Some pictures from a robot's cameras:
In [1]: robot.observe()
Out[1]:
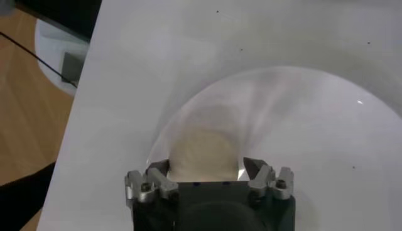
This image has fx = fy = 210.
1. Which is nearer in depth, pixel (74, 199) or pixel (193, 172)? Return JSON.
{"value": "pixel (193, 172)"}
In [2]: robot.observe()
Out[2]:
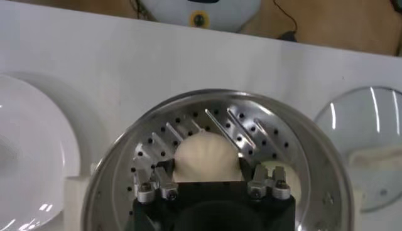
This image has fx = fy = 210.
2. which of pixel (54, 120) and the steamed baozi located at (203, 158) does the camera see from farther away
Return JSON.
{"value": "pixel (54, 120)"}
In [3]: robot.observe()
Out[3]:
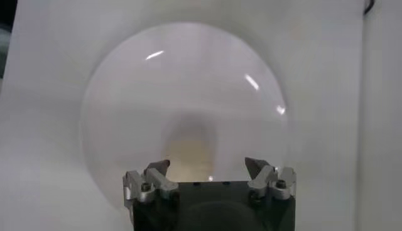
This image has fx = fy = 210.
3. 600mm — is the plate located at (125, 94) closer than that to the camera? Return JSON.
{"value": true}
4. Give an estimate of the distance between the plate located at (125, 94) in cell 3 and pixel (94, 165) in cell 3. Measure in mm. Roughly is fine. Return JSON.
{"value_mm": 112}
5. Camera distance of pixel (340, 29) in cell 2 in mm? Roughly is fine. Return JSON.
{"value_mm": 1147}
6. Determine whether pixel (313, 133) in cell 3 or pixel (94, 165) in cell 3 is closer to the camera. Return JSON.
{"value": "pixel (94, 165) in cell 3"}
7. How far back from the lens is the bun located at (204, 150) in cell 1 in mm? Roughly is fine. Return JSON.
{"value_mm": 226}
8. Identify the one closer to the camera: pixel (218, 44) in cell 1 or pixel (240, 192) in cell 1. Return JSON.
{"value": "pixel (240, 192) in cell 1"}
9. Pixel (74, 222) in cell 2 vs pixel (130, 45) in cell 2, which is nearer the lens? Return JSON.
{"value": "pixel (74, 222) in cell 2"}
